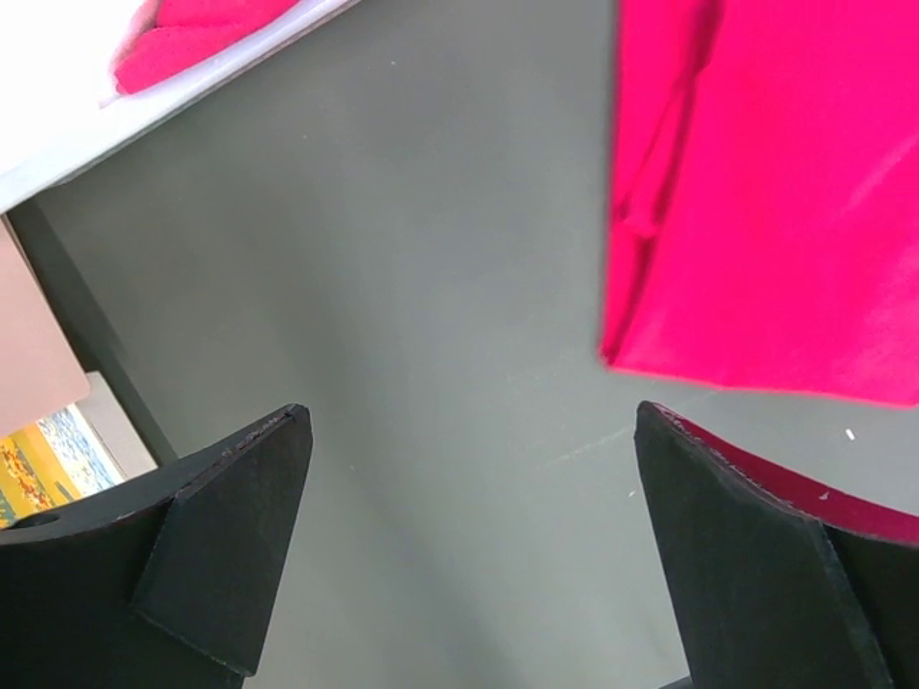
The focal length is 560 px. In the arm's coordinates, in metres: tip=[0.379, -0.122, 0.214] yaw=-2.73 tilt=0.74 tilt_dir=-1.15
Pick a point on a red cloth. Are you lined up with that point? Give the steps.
Red cloth: pixel (764, 223)
Going straight down, the gripper lands at: (477, 335)
Offset right in the picture ≈ 0.163 m
Offset up in the picture ≈ 0.065 m
Picture right, in the arm's axes = (cos(yaw), sin(yaw)) = (cos(-2.73), sin(-2.73)) = (-0.916, -0.400)
Picture up, in the arm's axes = (-sin(yaw), cos(yaw)) = (0.400, -0.916)
Move = offset right × picture right + offset up × picture up = 0.163 × (-0.916, -0.400) + 0.065 × (0.400, -0.916) = (-0.123, -0.125) m
Goal = tip + move = (0.379, -0.122) + (-0.123, -0.125) = (0.256, -0.247) m
Distance to move = √((-0.123)² + (-0.125)²) = 0.175 m
Lined up (within 0.02 m)? 0.175 ≥ 0.02, so no
